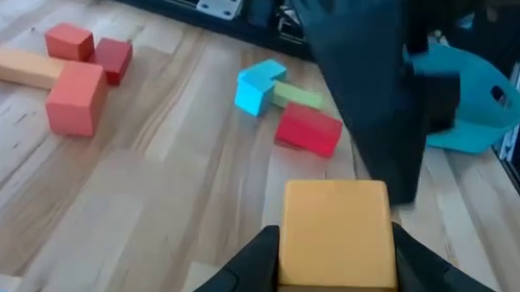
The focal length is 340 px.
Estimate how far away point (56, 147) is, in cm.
25.9
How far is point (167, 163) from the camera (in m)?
0.28
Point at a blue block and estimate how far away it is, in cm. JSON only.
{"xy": [254, 93], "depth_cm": 35.0}
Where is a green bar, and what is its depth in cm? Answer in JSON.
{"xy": [289, 93], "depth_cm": 38.7}
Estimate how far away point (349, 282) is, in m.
0.08
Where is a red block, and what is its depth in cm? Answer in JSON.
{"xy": [310, 129], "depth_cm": 33.3}
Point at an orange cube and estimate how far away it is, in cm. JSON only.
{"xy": [69, 40], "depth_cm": 30.5}
